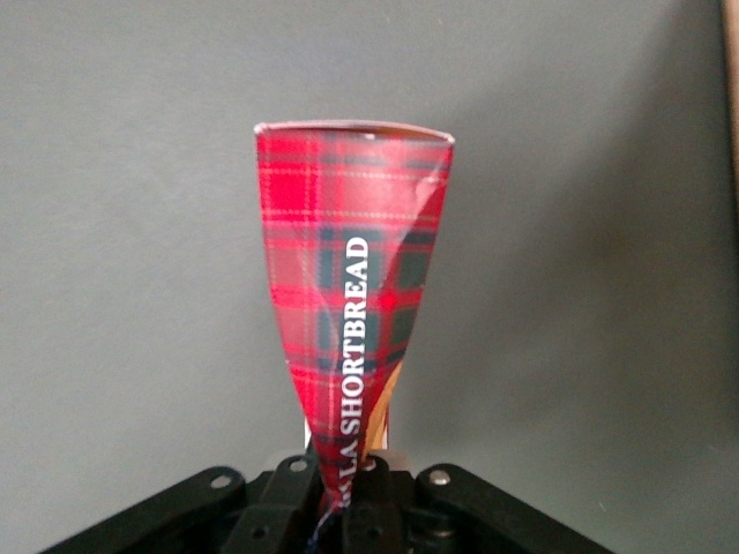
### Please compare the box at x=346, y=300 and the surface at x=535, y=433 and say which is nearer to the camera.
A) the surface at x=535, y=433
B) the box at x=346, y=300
B

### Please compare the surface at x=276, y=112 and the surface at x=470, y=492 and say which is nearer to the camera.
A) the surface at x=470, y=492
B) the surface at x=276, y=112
A

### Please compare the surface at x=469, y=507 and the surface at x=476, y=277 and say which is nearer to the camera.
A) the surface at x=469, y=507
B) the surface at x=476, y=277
A

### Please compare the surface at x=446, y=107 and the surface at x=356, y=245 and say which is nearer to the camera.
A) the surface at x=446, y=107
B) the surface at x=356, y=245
B

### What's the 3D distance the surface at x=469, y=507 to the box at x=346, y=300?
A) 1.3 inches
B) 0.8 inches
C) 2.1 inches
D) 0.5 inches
C

